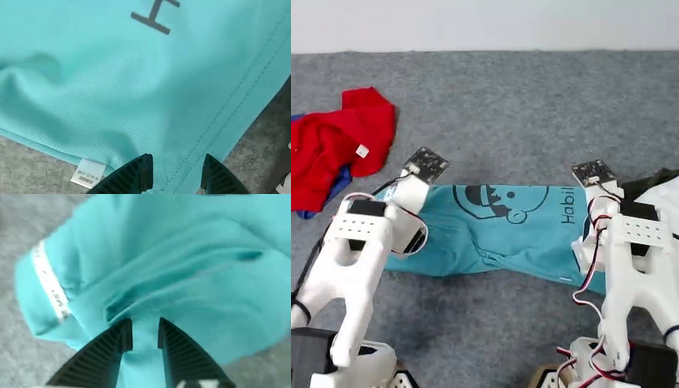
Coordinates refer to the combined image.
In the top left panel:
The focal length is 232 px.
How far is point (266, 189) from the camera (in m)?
0.162
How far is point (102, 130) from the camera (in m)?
0.144
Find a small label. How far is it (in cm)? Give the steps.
Position in the image: (88, 172)
Endpoints: (83, 186), (93, 160)
Apparent size = sqrt((93 - 83)^2 + (186 - 160)^2) = 28 px
Real size: about 1.8 cm
Distance = focal length * real size / apparent size = 232 * 1.8 / 28 = 14.9 cm
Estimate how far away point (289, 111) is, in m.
0.139
